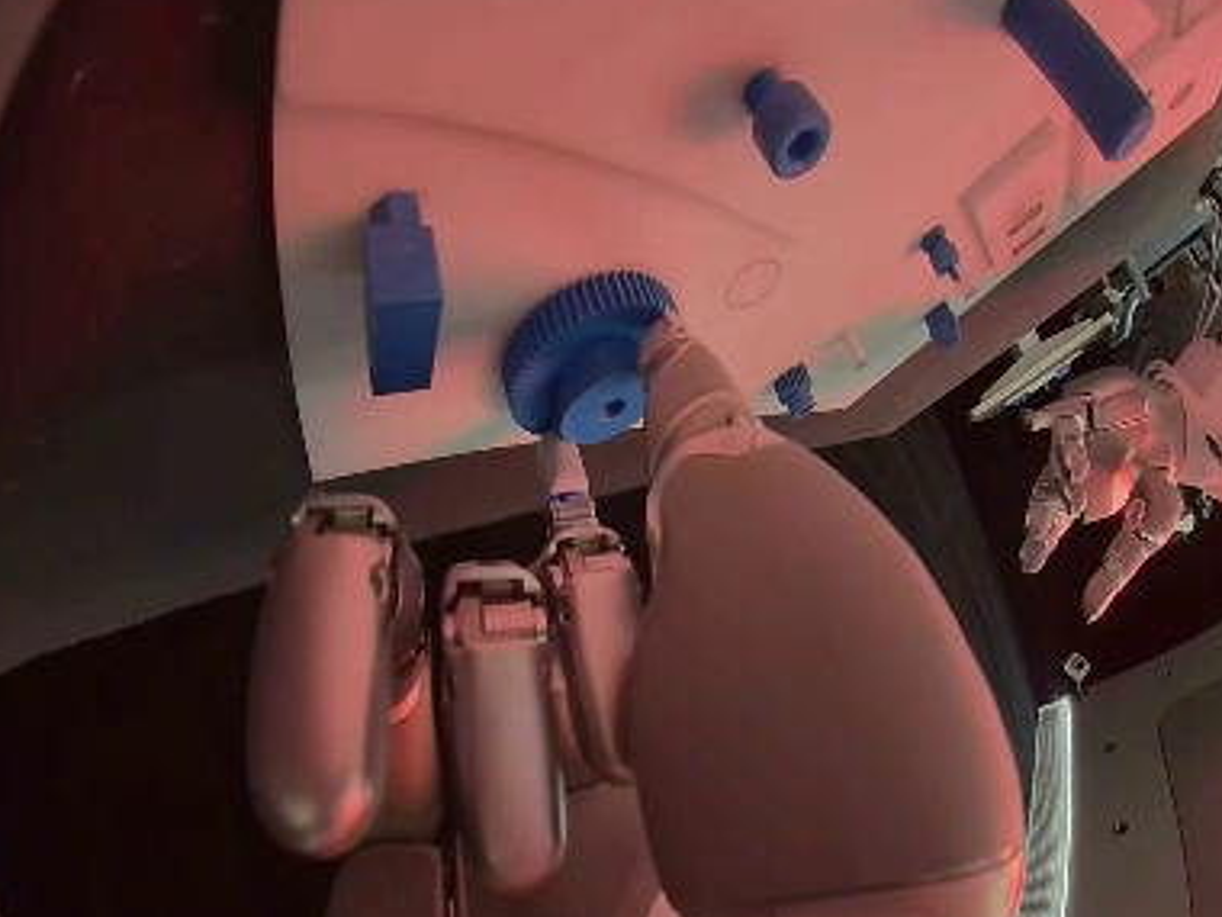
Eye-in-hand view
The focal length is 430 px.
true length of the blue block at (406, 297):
3 cm
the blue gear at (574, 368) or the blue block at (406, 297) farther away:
the blue gear
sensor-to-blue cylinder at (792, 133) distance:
6 cm
